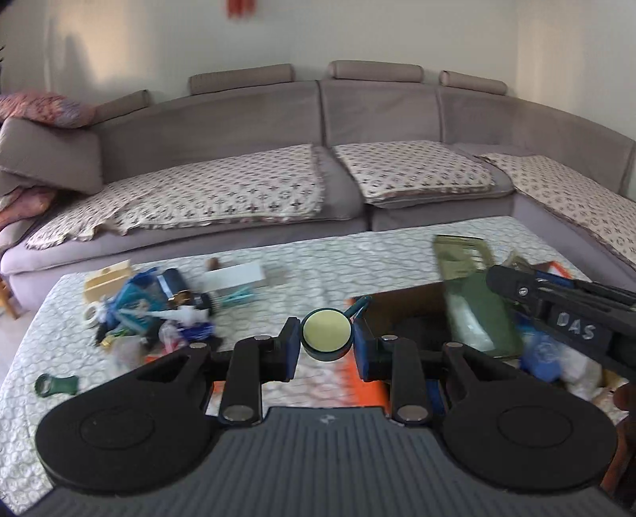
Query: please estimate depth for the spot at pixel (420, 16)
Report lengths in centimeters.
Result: Roughly 136.0 cm.
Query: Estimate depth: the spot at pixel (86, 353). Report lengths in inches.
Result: Roughly 13.3 in.
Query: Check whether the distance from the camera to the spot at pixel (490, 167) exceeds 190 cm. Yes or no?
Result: No.
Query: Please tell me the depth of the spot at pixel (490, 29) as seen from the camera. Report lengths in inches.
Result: Roughly 56.6 in.
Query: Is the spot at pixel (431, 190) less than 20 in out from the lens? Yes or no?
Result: No.
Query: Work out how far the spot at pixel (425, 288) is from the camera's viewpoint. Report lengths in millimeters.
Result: Roughly 298 mm.
